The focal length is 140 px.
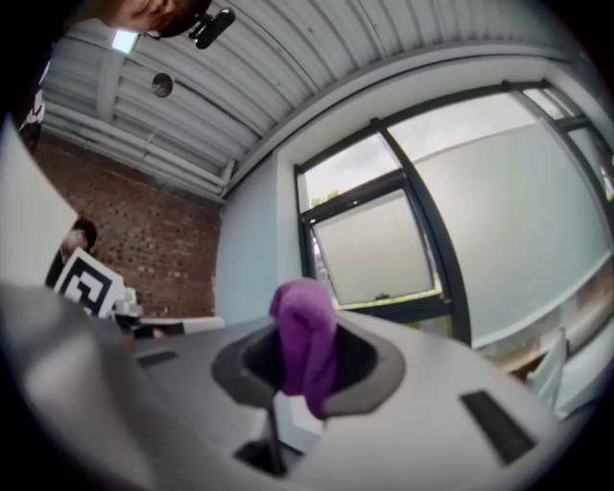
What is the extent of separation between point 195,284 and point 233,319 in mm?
610

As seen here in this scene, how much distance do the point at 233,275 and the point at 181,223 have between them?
0.873m

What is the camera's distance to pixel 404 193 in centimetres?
87.0

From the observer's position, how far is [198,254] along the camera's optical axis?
1348mm

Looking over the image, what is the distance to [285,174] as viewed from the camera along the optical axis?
1266 millimetres

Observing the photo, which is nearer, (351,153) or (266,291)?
(266,291)

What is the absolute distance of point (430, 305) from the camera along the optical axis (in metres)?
0.562

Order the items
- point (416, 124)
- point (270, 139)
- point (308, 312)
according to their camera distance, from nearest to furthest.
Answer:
point (308, 312)
point (416, 124)
point (270, 139)

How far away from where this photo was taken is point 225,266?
1.326 metres

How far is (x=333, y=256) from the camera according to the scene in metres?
1.201

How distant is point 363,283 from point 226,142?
6.670 feet

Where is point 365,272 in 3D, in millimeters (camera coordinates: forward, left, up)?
(1078, -437, -243)

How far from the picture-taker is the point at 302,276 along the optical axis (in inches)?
40.91

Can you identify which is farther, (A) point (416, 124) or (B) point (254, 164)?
(B) point (254, 164)

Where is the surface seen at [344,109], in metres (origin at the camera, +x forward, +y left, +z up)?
(0.939, -0.298, 1.104)

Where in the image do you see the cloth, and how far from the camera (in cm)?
(305, 342), 7.8 cm

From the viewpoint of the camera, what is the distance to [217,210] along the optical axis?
1.694m
